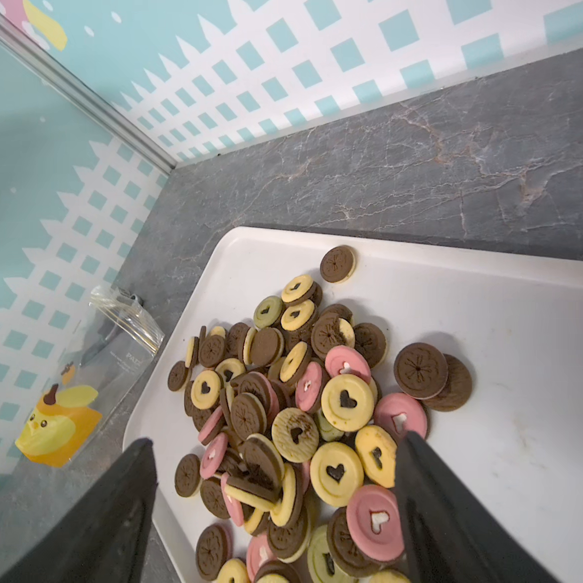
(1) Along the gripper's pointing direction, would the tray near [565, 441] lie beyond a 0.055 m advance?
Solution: Nope
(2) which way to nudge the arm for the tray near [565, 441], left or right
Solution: right
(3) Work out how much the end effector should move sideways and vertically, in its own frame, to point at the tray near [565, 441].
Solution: Right by 0.133 m and down by 0.045 m
